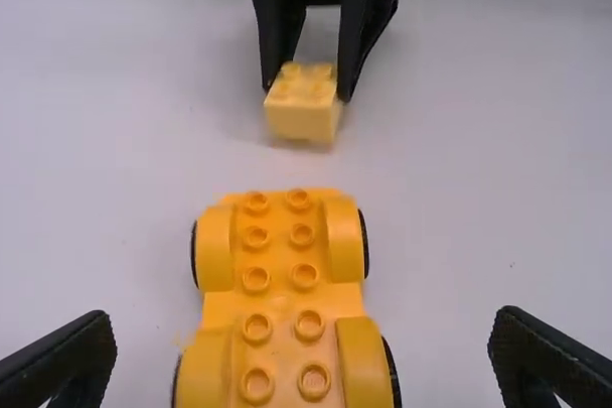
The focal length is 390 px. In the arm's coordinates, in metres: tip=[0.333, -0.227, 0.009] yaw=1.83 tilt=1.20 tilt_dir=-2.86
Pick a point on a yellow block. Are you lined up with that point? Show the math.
Yellow block: pixel (303, 108)
Going straight down, the gripper lands at: (309, 359)
Error right in the image ≈ -0.001 m
Error up in the image ≈ 0.110 m
Image right, in the arm's axes = (cos(yaw), sin(yaw)) = (cos(1.83), sin(1.83)) = (-0.256, 0.967)
Image up, in the arm's axes = (-sin(yaw), cos(yaw)) = (-0.967, -0.256)
Move = error right × image right + error up × image up = -0.001 × (-0.256, 0.967) + 0.110 × (-0.967, -0.256) = (-0.106, -0.029) m
Goal = tip + move = (0.333, -0.227) + (-0.106, -0.029) = (0.227, -0.256) m
Length of the move = √((-0.106)² + (-0.029)²) = 0.110 m
Lined up (within 0.02 m)? 0.110 ≥ 0.02, so no
